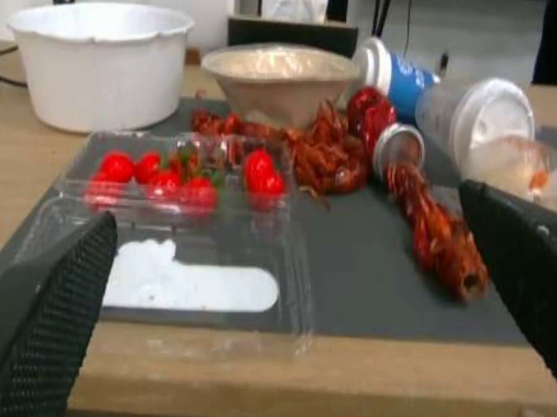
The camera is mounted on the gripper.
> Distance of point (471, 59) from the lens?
301.2 cm
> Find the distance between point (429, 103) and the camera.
51.2 cm
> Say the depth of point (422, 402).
24.2 cm
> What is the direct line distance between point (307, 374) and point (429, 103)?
35.7 cm
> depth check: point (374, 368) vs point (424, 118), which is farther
Point (424, 118)
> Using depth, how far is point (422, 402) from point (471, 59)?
318.9 cm
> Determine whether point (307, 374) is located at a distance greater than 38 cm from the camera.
No
